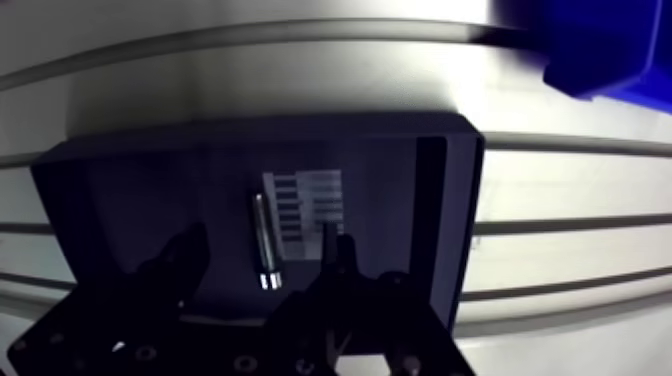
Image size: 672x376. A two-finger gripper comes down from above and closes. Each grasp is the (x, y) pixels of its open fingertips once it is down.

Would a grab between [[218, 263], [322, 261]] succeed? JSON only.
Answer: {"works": true}

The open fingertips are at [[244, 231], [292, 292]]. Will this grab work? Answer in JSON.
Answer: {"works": false, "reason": "slips"}

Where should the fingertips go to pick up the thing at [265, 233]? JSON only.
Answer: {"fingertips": [[233, 261], [304, 257]]}

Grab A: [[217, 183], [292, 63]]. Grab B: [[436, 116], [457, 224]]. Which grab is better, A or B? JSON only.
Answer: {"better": "A", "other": "too_narrow"}

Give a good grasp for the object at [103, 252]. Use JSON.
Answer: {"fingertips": [[225, 100], [233, 157]]}

